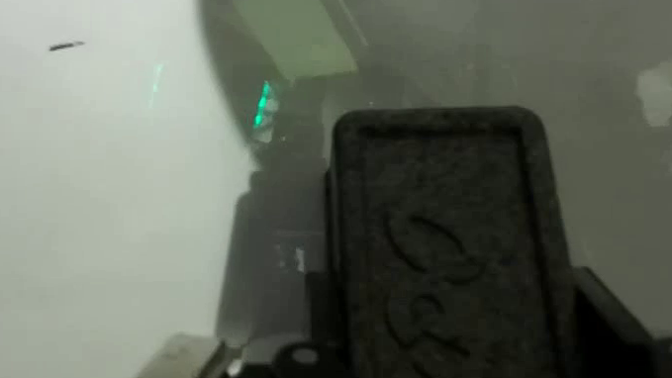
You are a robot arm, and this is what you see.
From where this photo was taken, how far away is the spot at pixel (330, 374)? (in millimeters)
115 mm or so.

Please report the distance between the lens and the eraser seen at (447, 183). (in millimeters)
Close to 166 mm.

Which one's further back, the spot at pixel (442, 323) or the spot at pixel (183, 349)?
The spot at pixel (442, 323), it's more distant.

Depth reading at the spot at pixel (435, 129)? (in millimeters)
It's 171 mm away.

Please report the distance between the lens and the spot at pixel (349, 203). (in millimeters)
161 mm.

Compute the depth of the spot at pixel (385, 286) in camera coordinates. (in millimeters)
The camera is 152 mm from the spot at pixel (385, 286).

